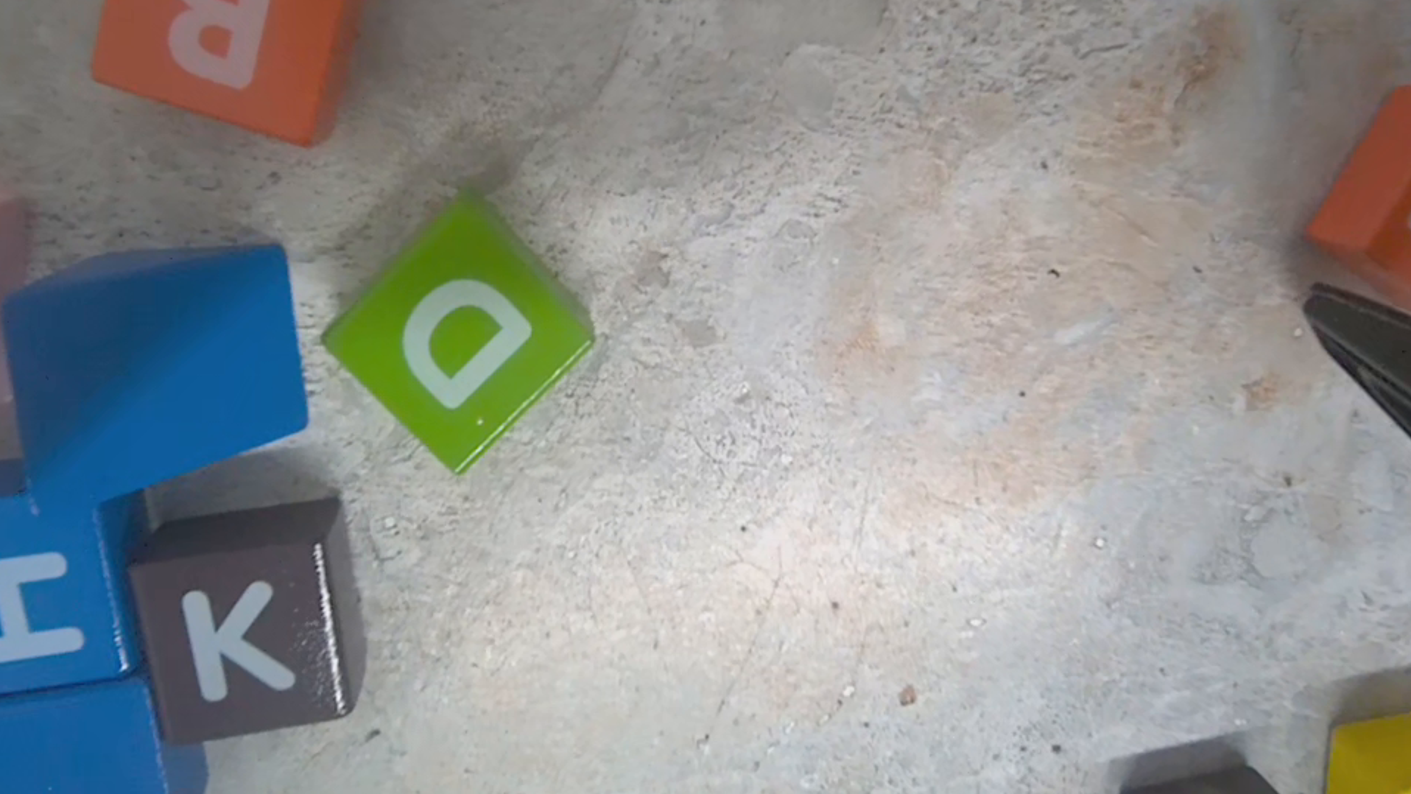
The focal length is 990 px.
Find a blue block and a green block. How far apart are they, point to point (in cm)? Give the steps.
Blue block: at (12, 569), depth: about 14.4 cm
Green block: at (464, 336), depth: about 14.7 cm
Offset in the image plane: about 7.2 cm
Depth offset = 14.7 - 14.4 = 0.3 cm
Total distance = sqrt(offset in the image plane^2 + depth offset^2) = sqrt(7.2^2 + 0.3^2) = 7.2 cm
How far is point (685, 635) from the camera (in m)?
0.180
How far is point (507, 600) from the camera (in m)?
0.173
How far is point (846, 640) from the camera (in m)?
0.185
